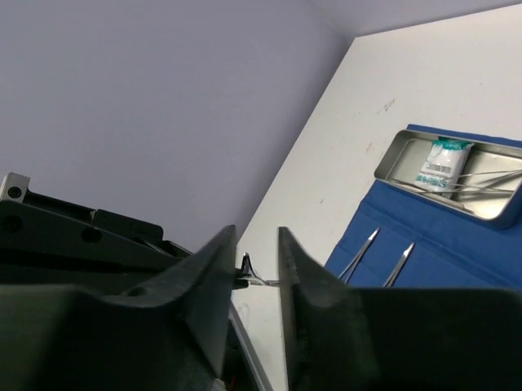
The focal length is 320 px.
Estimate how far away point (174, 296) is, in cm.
7.0
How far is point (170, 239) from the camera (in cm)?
82.0
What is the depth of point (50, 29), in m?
0.61
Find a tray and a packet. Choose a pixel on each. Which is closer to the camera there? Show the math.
Tray: at (400, 166), depth ≈ 50.0 cm
Packet: at (437, 177), depth ≈ 42.1 cm
Comparison: 42.1 < 50.0
Closer to the camera: packet
